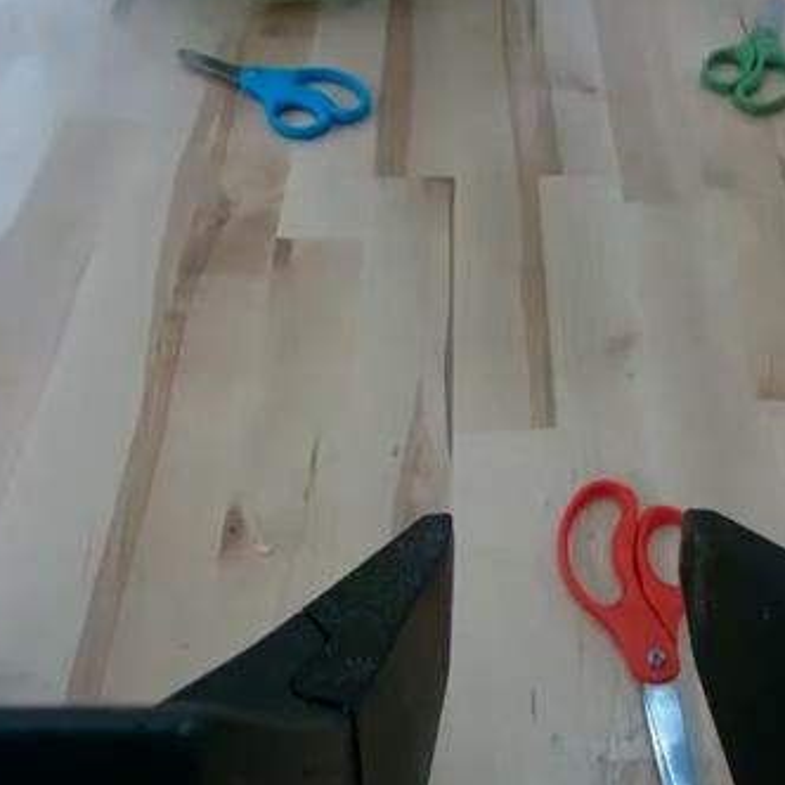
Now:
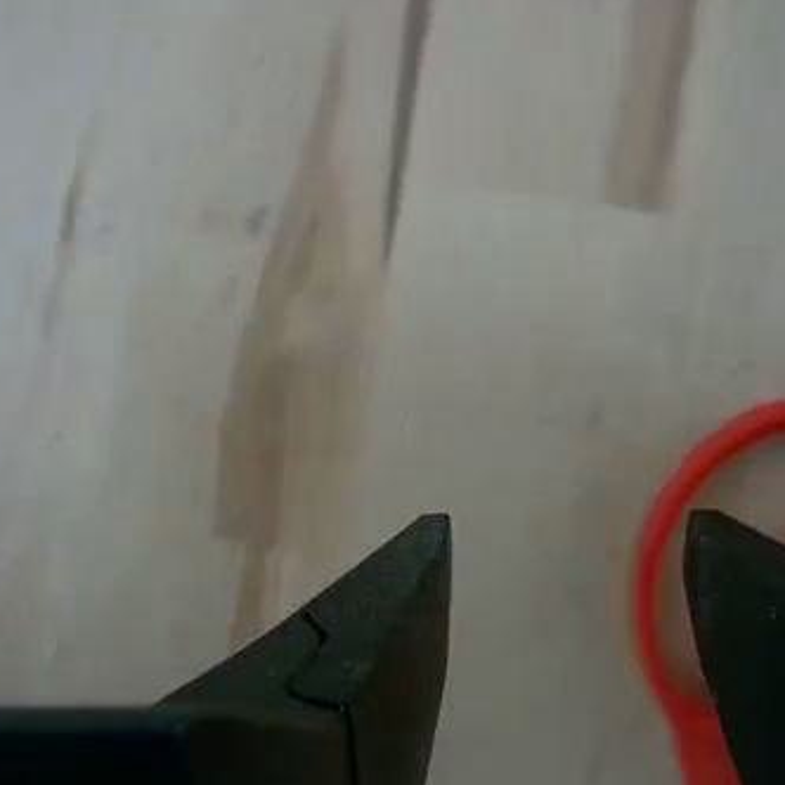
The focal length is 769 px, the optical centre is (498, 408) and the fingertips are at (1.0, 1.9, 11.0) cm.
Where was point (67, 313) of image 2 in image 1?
[315, 494]
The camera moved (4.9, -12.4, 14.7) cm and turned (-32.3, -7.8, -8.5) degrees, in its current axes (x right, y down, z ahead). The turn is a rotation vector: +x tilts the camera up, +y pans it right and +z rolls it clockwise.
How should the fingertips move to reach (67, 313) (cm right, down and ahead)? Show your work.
Match in image 1: (315, 494)
Lens distortion: small
Corrected for the turn = (315, 494) rotated by (32.3, 7.8, 8.5) degrees = (434, 15)
Parallax in x = 434 - 67 = 367 px
Pixels from centre = 434 - 498 = -64 px
Depth = (focal length · move right - pixels from centre · move ahead) / parallax = (769 · 4.9 - (-64) · 14.7) / 367 = (3768.1 - (-940.8)) / 367 = 4708.9 / 367 = 12.8 cm
Right of the camera = (x - centre x) · depth / focal length = (67 - 498) · 12.8 / 769 = -7.2 cm
Down from the camera = (y - centre y) · depth / focal length = (313 - 408) · 12.8 / 769 = -1.6 cm
From the fingertips = (right, down, depth) - fingertips = (-7.2, -1.6, 12.8) - (1.0, 1.9, 11.0) = (-8.2, -3.5, 1.8) cm
If I closed now, would that point be between the fingertips? no
